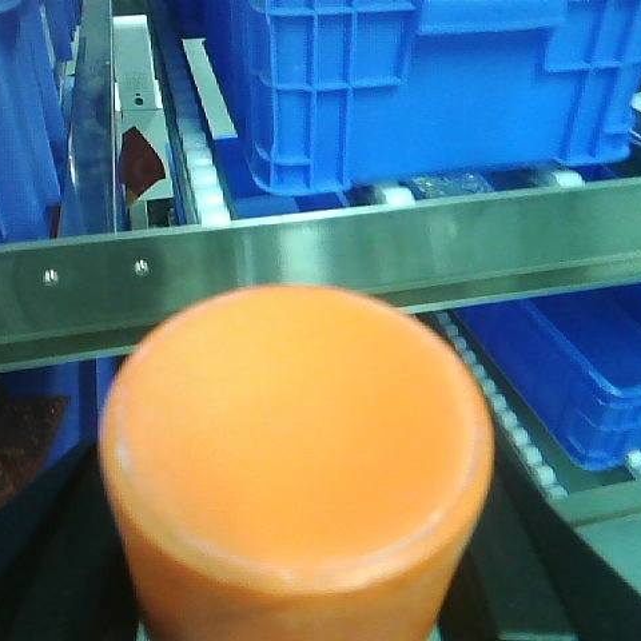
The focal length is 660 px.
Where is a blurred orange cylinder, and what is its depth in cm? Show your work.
Pixel: (295, 456)
Edge pixels: (100, 462), (493, 462)
Apparent size = 493 - 100 = 393 px
Real size ≈ 4.7 cm
Depth = focal length · real size / apparent size = 660 · 4.7 / 393 = 7.9 cm
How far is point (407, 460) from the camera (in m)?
0.077
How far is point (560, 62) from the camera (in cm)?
49.2
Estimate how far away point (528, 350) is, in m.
0.928
